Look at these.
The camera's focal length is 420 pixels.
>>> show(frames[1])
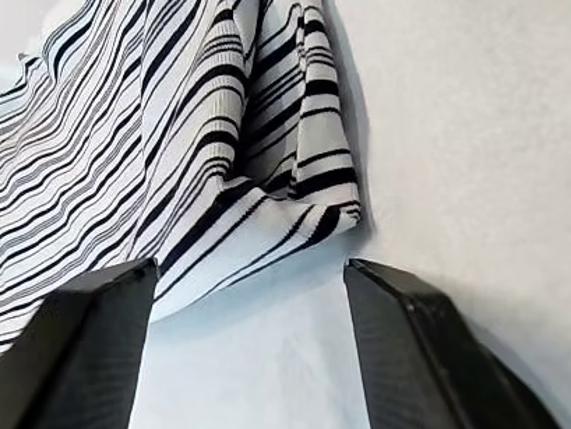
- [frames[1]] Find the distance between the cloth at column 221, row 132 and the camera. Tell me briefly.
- About 12.9 cm.
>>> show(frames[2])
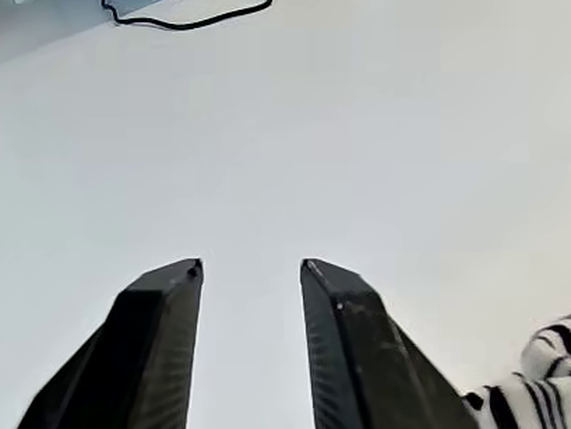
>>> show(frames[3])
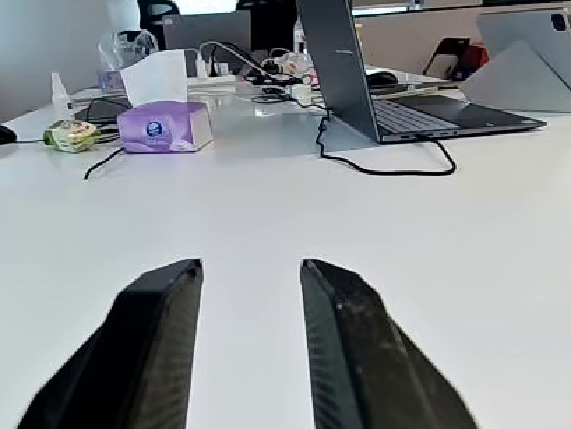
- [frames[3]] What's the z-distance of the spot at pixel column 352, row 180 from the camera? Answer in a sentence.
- The camera is 50.3 cm from the spot at pixel column 352, row 180.
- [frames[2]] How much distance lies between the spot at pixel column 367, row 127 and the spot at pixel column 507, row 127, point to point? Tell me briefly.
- Estimated: 7.5 cm.
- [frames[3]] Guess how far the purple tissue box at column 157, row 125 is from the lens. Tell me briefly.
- Roughly 63.5 cm.
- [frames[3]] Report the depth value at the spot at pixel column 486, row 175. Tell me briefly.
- 49.2 cm or so.
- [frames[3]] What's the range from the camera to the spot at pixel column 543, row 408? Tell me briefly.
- About 19.3 cm.
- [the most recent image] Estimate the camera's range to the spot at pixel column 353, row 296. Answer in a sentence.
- It's about 7.4 cm away.
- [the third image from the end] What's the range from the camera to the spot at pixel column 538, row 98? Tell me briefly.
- About 8.8 cm from the camera.
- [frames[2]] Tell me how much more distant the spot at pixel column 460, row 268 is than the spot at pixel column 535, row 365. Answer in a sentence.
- It's 3.8 cm deeper.
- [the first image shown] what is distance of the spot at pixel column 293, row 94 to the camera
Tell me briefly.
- Looks like 13.4 cm.
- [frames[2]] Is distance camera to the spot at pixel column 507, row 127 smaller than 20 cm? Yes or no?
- no
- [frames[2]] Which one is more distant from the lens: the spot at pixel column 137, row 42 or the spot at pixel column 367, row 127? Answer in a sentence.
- It would be the spot at pixel column 137, row 42.
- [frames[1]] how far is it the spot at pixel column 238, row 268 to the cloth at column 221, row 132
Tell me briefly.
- Estimated: 4.2 cm.
